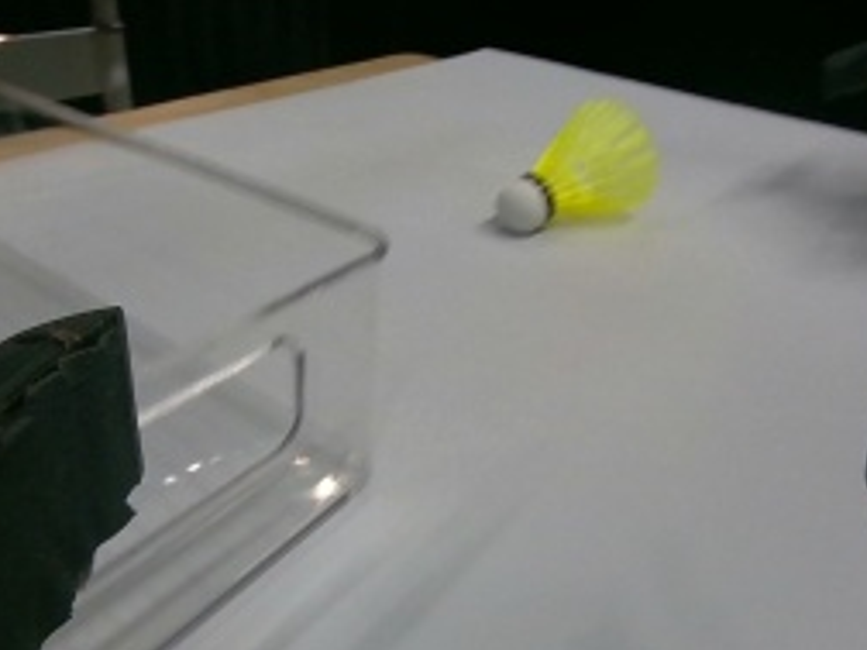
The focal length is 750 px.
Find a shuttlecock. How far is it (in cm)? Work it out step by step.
Location: (586, 180)
Endpoints: (545, 149), (616, 214)
Apparent size = √((616 - 545)² + (214 - 149)²) = 96 px
Physical size ≈ 5.2 cm
Depth = focal length × physical size / apparent size = 750 × 5.2 / 96 = 40.6 cm
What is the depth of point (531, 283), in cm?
34.0
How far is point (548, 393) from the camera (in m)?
0.270
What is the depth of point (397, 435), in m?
0.244
